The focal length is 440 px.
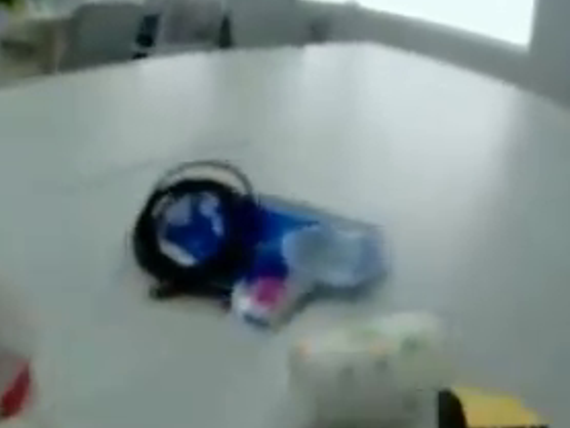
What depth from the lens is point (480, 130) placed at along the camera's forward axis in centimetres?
90.3

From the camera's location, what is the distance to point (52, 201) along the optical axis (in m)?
0.409

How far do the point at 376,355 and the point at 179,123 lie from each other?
1.768ft

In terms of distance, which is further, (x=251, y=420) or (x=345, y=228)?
(x=345, y=228)

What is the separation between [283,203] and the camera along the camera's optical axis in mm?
439

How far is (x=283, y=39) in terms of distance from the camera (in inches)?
67.86

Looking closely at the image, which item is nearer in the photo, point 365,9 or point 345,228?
point 345,228

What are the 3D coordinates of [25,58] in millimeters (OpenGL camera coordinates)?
(-2023, 1295, -2897)

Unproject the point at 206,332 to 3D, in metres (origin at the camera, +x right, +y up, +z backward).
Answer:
(-0.053, -0.083, -0.294)

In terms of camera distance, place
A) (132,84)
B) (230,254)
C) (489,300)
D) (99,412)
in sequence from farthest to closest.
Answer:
(132,84), (489,300), (230,254), (99,412)

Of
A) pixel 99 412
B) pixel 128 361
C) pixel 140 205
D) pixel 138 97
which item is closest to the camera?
pixel 99 412

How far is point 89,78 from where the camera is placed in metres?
0.889

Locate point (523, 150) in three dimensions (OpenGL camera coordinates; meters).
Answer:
(0.520, 0.130, -0.826)

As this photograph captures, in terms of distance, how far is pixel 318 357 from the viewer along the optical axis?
22.1cm

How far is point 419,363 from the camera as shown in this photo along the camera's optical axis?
220 millimetres

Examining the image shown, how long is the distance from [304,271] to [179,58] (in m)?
1.007

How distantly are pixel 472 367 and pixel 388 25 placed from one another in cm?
253.7

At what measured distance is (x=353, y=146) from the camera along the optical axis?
2.192ft

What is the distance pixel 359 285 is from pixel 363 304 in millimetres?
23

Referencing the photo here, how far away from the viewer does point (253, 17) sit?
5.114ft

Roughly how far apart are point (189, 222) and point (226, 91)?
0.575m

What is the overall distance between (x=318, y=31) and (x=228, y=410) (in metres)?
2.834

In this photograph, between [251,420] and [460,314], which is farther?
[460,314]
